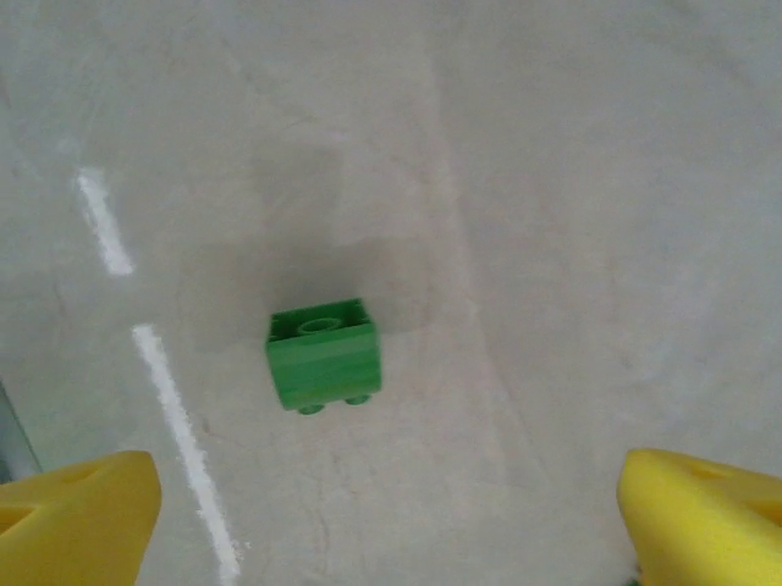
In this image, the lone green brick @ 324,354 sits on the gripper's left.
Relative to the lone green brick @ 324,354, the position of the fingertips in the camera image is lower.
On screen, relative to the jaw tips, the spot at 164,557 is lower.
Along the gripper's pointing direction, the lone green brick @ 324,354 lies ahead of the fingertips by 47 mm.
